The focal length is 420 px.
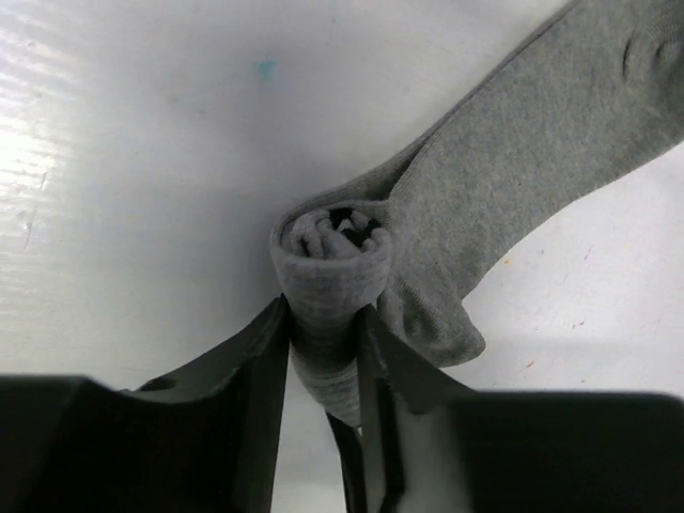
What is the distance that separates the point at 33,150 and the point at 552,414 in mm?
131

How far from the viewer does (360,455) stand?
0.16 m

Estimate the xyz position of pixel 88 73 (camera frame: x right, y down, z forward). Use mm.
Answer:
(-65, -48, 106)

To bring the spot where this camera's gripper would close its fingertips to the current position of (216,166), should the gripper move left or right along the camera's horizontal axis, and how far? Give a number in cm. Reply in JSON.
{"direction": "left", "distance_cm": 3.3}

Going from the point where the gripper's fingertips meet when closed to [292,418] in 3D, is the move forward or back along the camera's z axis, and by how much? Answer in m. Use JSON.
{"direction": "forward", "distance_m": 0.051}

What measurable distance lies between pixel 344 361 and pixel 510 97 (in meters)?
0.12

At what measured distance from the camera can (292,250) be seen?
0.13 meters

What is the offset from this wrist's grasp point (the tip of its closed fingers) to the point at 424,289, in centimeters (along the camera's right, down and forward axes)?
(4.2, -0.5, 2.8)

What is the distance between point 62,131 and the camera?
0.361 ft

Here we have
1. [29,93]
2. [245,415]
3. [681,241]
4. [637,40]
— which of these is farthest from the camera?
[681,241]

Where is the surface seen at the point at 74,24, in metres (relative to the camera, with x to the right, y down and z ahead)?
(-0.065, -0.057, 0.100)

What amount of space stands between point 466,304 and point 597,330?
0.411 feet

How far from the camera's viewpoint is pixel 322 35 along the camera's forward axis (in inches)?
4.83

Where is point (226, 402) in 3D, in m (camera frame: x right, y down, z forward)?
(-0.018, 0.022, 0.065)

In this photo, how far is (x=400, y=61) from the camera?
13.5 centimetres

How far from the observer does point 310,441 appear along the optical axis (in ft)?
0.70

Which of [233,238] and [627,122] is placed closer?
[233,238]

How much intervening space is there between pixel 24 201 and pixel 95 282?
3.1 centimetres

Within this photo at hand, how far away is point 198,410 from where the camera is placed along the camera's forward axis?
52 millimetres

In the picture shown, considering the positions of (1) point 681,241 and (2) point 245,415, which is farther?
(1) point 681,241

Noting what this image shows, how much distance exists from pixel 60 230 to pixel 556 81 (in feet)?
0.59

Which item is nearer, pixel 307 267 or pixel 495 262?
pixel 307 267

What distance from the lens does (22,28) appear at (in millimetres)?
97

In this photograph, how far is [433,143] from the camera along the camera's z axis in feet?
0.50

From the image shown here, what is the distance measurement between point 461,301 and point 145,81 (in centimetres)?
15.3

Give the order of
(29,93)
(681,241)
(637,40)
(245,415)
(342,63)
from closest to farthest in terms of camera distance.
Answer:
(245,415) < (29,93) < (342,63) < (637,40) < (681,241)

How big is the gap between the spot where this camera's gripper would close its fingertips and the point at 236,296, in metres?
0.03
